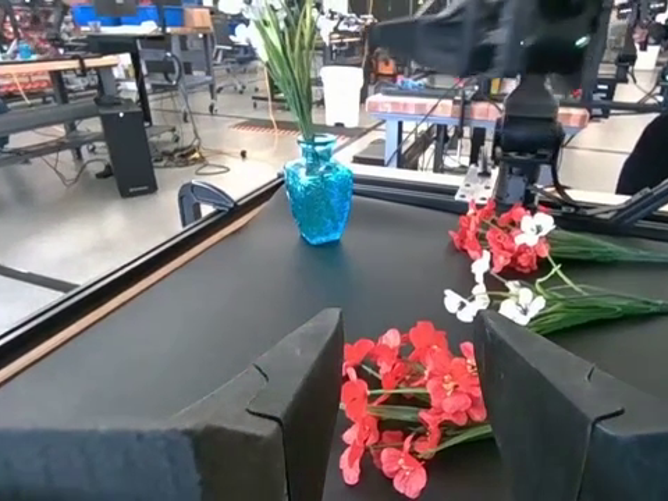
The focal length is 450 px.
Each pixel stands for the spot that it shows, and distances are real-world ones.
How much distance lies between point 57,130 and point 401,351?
4.204 metres

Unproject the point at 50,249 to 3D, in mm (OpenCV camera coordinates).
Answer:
(-1515, -3, 2550)

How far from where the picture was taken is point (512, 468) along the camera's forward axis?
82mm

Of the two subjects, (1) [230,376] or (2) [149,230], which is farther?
(2) [149,230]

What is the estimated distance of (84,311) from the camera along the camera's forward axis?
0.452 metres

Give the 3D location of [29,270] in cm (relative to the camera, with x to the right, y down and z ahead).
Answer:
(-149.4, 10.1, 234.9)

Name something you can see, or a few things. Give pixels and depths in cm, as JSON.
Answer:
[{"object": "red spray", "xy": [448, 387], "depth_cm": 28.1}]

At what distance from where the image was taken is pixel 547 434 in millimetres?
67

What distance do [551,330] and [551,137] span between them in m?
0.271

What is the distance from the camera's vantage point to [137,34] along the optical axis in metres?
3.823

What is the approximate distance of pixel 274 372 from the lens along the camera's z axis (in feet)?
0.240

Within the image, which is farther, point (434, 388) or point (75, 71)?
point (75, 71)

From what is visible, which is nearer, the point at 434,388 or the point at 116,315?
the point at 434,388

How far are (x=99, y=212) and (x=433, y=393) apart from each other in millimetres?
3154

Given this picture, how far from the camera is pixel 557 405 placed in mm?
64

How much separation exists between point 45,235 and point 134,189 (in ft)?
2.251

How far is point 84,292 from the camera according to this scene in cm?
46.1

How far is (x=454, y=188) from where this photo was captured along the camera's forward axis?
27.40 inches
